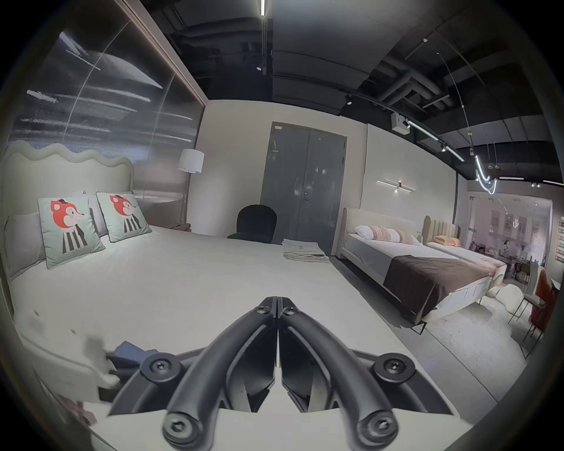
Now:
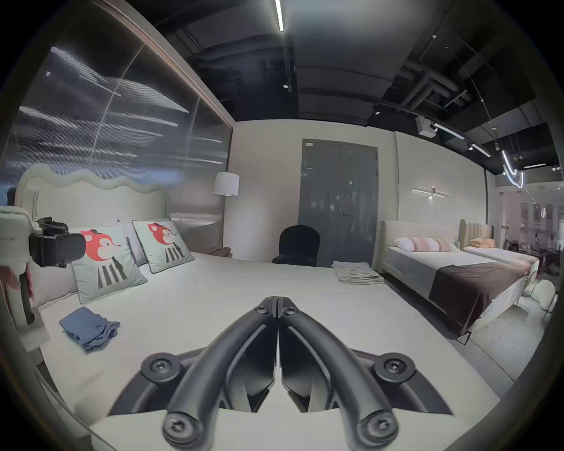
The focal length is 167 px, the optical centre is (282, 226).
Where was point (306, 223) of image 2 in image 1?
[265, 203]
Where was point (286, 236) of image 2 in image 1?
[244, 214]
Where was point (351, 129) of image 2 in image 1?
[322, 117]
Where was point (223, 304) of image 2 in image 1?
[166, 268]
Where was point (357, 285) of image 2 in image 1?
[301, 261]
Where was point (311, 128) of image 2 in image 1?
[283, 112]
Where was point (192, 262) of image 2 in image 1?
[150, 235]
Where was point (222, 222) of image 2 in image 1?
[185, 200]
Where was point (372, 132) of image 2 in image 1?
[344, 122]
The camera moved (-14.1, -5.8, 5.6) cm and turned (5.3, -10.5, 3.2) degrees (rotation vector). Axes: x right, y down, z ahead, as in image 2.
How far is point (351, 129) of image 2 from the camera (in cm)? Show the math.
Same point in image 1: (322, 117)
Lens distortion: too large to triangulate
Depth by eye ≈ 264.0 cm
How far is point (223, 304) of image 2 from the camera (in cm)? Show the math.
Same point in image 1: (166, 268)
Lens distortion: too large to triangulate
Depth by eye ≈ 64.5 cm
